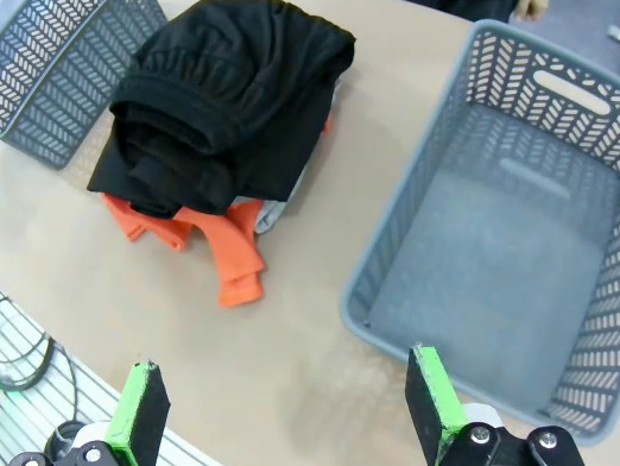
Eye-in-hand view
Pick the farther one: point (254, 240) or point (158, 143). point (254, 240)
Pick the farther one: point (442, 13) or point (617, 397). point (442, 13)
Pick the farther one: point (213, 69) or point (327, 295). point (327, 295)
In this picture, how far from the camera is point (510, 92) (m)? ~0.405m
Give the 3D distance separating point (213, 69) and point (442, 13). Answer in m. ~0.326m
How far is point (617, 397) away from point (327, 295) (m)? ~0.278m
